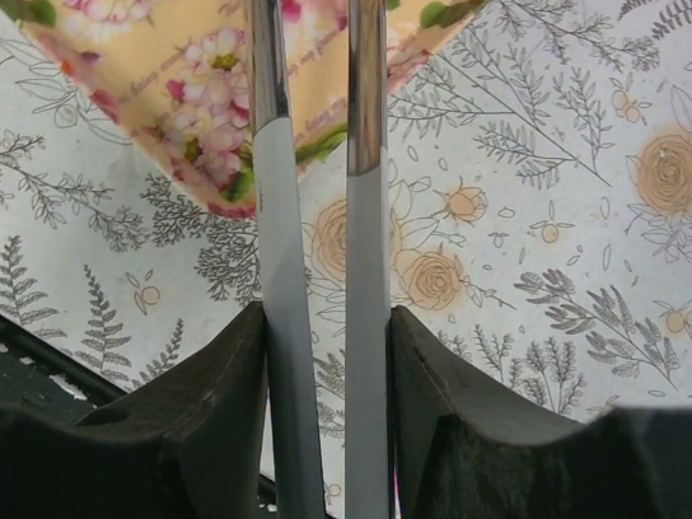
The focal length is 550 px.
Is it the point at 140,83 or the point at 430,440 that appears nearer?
the point at 430,440

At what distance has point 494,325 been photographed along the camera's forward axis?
265 mm

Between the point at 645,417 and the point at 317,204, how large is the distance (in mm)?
211

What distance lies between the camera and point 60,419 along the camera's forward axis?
0.218 meters

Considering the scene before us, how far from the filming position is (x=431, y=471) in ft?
0.266

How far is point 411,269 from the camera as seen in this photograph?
0.253m

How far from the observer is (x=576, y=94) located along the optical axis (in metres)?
0.269

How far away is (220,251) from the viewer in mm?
231

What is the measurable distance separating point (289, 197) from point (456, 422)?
0.082 meters

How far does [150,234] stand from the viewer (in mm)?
223

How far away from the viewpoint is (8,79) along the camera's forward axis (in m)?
0.207

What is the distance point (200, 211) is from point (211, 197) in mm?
14

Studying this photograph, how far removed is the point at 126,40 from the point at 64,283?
10.0cm

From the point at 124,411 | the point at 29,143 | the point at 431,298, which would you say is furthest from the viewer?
the point at 431,298

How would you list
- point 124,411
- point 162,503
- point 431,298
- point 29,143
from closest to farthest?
point 162,503 → point 124,411 → point 29,143 → point 431,298

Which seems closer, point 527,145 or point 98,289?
point 98,289

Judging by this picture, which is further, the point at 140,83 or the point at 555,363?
the point at 555,363

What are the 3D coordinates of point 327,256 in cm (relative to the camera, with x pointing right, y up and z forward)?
(-0.8, 0.1, 24.2)

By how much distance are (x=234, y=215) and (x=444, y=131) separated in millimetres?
105

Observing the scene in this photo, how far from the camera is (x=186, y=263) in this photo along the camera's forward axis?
22.8 centimetres

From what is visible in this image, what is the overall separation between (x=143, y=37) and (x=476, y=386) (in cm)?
19.4

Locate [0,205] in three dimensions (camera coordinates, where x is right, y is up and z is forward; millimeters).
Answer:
(-134, 21, 209)

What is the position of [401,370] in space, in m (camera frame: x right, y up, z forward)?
(0.011, -0.023, 0.112)
